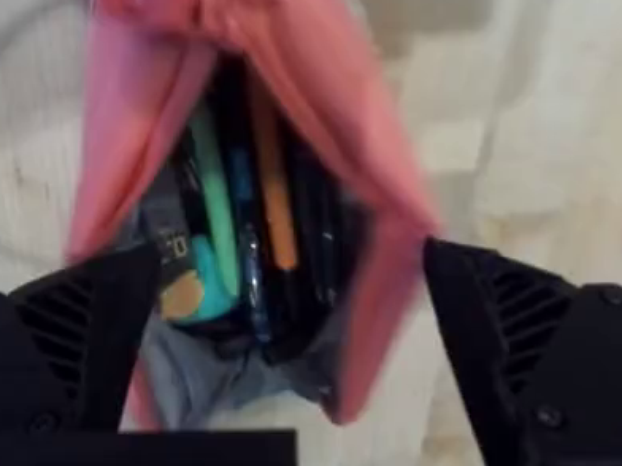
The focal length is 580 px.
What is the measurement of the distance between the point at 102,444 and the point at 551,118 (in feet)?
0.790

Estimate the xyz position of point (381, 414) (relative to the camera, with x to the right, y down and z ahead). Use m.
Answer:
(0.040, 0.105, 0.340)

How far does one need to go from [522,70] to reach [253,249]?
0.142m

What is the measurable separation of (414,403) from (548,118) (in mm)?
173

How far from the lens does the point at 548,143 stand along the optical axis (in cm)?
27.5

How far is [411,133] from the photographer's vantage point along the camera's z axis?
264 millimetres

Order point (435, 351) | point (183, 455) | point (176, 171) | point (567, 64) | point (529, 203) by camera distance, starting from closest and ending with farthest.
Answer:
1. point (183, 455)
2. point (176, 171)
3. point (567, 64)
4. point (529, 203)
5. point (435, 351)

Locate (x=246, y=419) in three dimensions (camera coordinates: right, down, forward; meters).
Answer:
(-0.037, 0.105, 0.329)

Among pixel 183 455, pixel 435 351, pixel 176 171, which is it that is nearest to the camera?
pixel 183 455

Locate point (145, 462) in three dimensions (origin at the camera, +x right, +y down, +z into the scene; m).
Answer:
(-0.028, 0.039, 0.099)

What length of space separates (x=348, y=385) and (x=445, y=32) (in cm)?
15.2

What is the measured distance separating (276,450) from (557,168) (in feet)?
0.757

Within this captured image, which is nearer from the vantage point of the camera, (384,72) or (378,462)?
(384,72)

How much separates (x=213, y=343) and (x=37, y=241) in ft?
0.311

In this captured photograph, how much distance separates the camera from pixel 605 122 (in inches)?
10.78

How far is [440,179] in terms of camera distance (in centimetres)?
27.7

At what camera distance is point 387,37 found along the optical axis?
24.3 cm

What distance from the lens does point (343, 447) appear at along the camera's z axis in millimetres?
347

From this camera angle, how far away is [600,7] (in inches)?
9.78

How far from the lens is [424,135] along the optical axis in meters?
0.266

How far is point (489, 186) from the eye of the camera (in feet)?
0.925

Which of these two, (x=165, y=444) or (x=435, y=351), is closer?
(x=165, y=444)

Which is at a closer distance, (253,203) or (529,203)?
(253,203)
